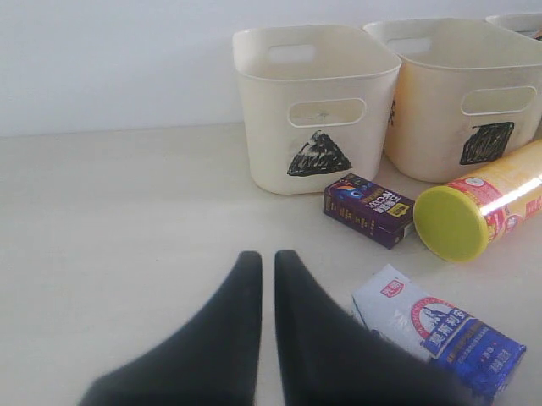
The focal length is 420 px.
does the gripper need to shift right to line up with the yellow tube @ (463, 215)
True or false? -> True
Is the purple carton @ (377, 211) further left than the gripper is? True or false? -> False
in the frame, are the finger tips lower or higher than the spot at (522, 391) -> Higher
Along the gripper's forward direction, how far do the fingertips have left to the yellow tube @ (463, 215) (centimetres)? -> 20.9 centimetres
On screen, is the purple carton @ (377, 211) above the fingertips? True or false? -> True
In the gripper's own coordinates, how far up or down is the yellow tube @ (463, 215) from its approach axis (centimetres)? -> Down: 7.1 centimetres
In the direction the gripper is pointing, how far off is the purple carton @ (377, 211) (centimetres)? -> 26.2 centimetres
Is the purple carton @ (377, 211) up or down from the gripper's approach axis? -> Down
